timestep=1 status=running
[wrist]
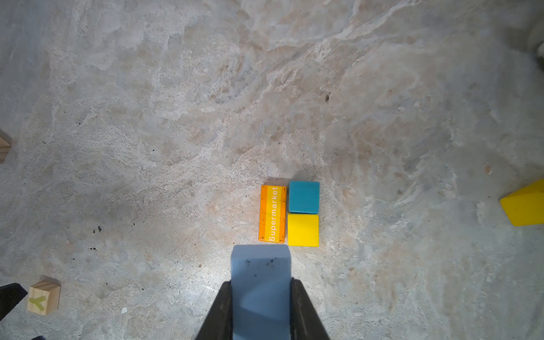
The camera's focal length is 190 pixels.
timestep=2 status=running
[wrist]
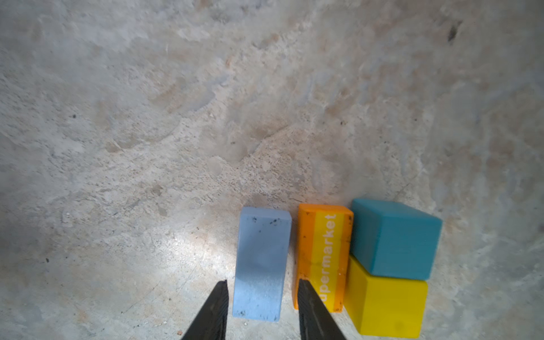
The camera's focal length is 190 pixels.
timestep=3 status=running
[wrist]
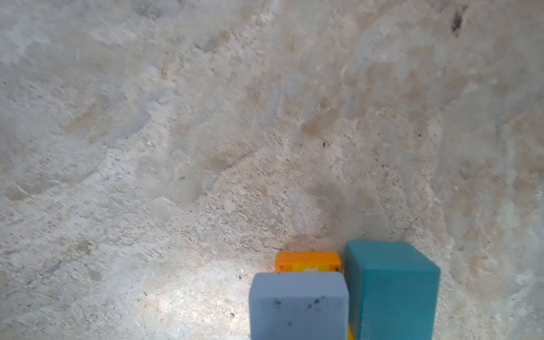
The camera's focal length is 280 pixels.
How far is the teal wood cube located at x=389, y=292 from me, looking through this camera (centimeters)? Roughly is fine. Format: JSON {"result_cm": 9}
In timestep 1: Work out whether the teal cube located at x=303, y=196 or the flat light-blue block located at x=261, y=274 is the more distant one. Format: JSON {"result": "teal cube"}
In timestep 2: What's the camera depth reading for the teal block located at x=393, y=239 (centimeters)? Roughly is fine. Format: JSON {"result_cm": 9}
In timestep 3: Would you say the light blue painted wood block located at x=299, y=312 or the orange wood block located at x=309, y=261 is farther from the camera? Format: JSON {"result": "orange wood block"}
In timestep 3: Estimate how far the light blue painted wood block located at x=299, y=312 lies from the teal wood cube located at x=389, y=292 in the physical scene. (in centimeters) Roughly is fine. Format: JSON {"result_cm": 4}
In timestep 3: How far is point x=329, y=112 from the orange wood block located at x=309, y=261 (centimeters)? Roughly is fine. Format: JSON {"result_cm": 6}
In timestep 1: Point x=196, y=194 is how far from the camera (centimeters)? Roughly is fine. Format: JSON {"result_cm": 23}
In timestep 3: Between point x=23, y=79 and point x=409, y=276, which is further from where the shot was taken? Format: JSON {"result": "point x=23, y=79"}
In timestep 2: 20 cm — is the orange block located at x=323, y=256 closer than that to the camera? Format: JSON {"result": true}
